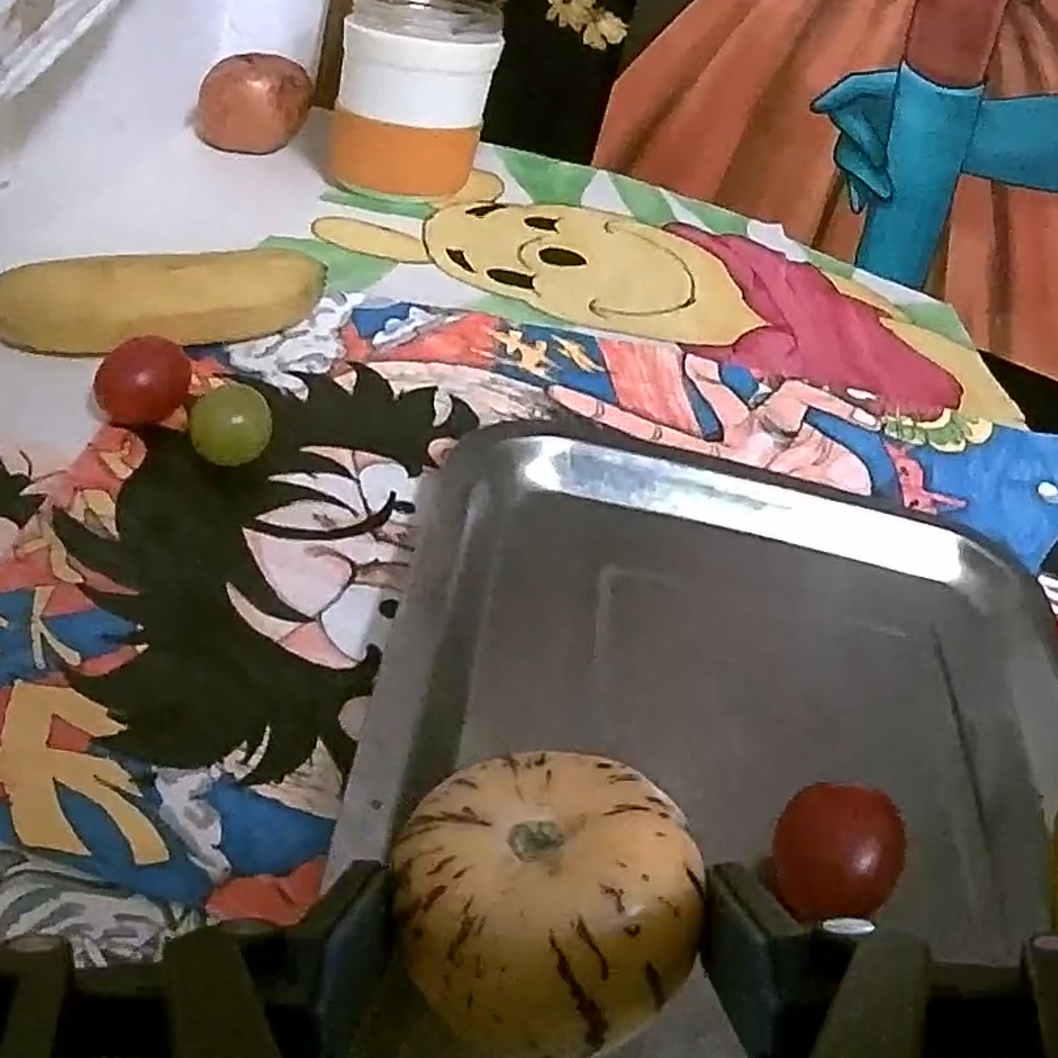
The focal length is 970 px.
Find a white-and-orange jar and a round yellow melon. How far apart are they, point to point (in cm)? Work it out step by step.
White-and-orange jar: pixel (416, 94), depth ~ 43.3 cm
Round yellow melon: pixel (547, 903), depth ~ 12.9 cm
Difference across the image ~ 32.4 cm
Depth difference = 43.3 - 12.9 = 30.4 cm
Total distance = sqrt(difference across the image**2 + depth difference**2) = sqrt(32.4**2 + 30.4**2) = 44.4 cm
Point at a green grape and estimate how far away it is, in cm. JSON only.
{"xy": [230, 428], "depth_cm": 27.5}
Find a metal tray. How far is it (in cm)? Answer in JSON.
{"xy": [747, 582], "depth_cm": 29.9}
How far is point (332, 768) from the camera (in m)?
0.216
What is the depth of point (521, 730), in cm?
23.7
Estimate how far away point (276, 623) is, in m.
0.243
